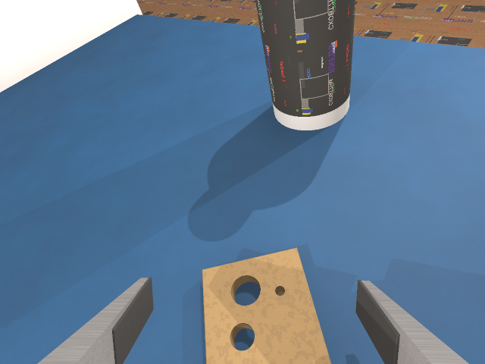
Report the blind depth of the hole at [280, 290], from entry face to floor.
0.9 cm
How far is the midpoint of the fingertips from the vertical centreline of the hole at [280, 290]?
1.5 cm
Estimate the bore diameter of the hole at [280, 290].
0.6 cm
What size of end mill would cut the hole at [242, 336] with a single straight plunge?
1.3 cm
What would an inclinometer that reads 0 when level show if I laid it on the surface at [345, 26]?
90°
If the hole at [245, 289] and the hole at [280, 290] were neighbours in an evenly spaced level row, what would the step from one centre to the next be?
2.0 cm
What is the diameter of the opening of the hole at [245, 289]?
1.7 cm
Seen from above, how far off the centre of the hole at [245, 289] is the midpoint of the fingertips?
1.6 cm
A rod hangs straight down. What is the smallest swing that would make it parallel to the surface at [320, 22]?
0°
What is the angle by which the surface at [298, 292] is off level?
0°
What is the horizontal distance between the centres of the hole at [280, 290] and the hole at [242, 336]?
3.1 cm
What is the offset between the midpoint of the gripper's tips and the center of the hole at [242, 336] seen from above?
1.6 cm
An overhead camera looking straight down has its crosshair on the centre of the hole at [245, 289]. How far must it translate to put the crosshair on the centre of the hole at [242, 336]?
2.4 cm
